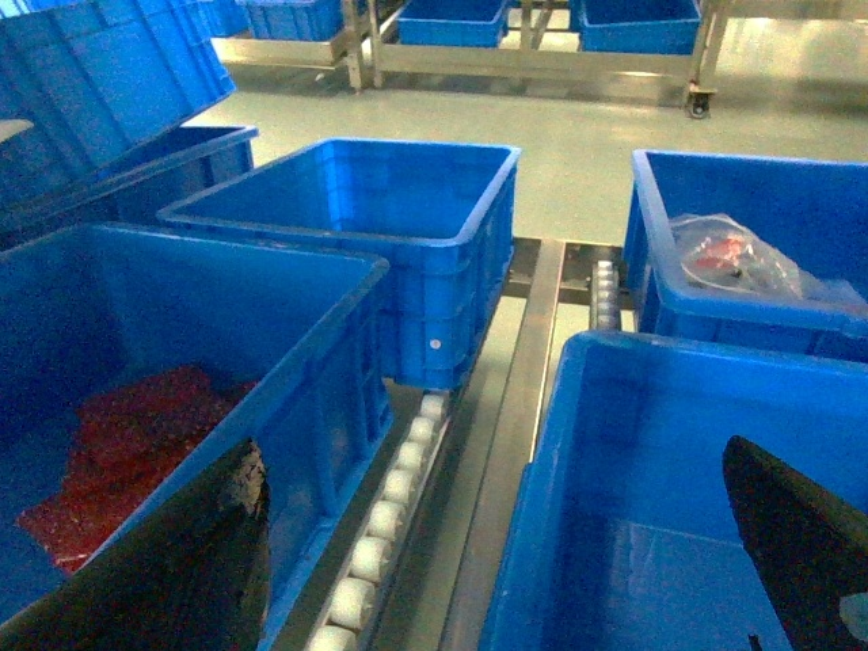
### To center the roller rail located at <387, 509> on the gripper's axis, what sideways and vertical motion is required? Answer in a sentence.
In the gripper frame, pointing the fingers straight at the roller rail located at <387, 509> calls for a shift of 0.056 m left and 0.280 m down.

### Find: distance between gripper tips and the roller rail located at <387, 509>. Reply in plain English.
Straight-line range from the fingertips to the roller rail located at <387, 509>: 0.374 m.

